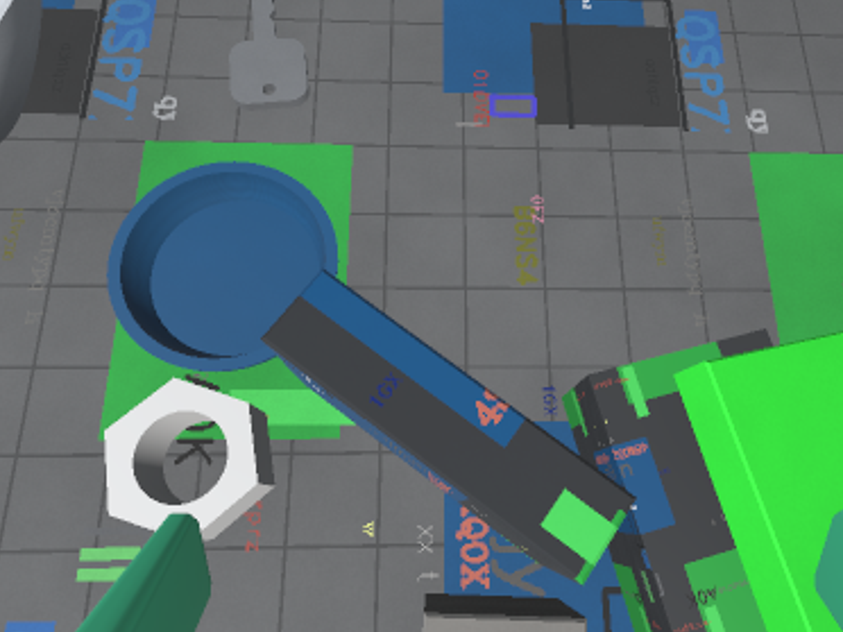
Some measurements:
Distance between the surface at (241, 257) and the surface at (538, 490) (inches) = 4
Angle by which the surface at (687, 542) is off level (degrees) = 0
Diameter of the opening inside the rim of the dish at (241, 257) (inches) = 2
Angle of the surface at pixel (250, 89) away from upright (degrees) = 90
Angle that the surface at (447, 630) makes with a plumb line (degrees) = 89
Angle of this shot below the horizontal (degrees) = 73
